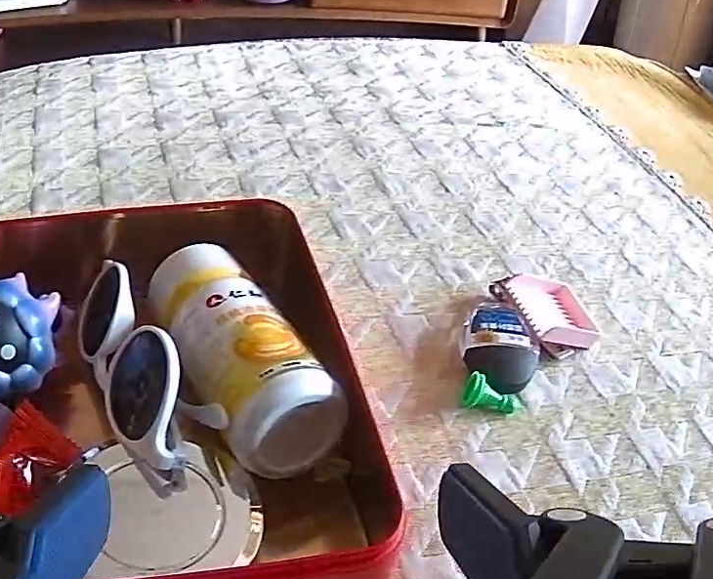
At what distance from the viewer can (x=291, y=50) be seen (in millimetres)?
617

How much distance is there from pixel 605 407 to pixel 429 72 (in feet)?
1.221

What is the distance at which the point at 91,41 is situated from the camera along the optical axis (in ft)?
5.564

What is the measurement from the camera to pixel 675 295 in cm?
41.7

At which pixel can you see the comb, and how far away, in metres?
[553,317], 0.366 metres

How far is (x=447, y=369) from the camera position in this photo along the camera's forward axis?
0.347 meters

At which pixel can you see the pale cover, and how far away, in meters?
(381, 140), 0.511 meters

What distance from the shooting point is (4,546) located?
0.090 m

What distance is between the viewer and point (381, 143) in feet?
1.666

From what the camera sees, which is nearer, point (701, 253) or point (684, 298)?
point (684, 298)

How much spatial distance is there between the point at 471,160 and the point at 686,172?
192 millimetres

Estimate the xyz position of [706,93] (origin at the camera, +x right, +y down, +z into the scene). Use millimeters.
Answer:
(382, -210, 707)

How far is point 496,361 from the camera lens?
13.32 inches

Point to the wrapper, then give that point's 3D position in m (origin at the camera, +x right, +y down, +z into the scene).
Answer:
(19,468), at (-0.120, 0.065, 0.238)

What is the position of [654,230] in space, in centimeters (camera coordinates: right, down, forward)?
(20.4, -4.0, 47.0)

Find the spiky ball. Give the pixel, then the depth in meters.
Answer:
(0, 336), 0.257 meters

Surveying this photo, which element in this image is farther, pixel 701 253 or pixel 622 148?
pixel 622 148

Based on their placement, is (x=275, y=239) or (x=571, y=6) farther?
(x=571, y=6)

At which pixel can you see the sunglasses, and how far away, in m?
[135, 370], 0.256 m

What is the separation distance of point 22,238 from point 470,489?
247mm

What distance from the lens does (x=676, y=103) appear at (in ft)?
2.157

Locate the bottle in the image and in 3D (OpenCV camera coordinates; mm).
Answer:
[243,359], at (-39, 25, 254)

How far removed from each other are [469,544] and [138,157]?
39.7 centimetres
